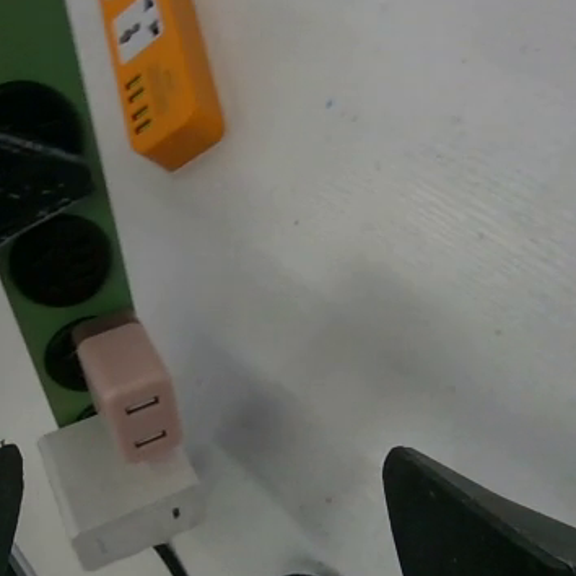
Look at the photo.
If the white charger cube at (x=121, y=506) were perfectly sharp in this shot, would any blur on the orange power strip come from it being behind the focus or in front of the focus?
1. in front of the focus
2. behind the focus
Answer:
2. behind the focus
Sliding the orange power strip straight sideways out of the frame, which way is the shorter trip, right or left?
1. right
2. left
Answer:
2. left
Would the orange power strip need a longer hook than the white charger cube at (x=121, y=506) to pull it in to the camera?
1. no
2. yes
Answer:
2. yes
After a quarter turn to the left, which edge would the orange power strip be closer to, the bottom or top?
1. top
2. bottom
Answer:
2. bottom
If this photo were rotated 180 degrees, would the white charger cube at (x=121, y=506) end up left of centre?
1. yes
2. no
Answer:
2. no
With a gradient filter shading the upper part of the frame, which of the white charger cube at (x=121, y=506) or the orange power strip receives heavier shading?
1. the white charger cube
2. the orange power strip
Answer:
2. the orange power strip
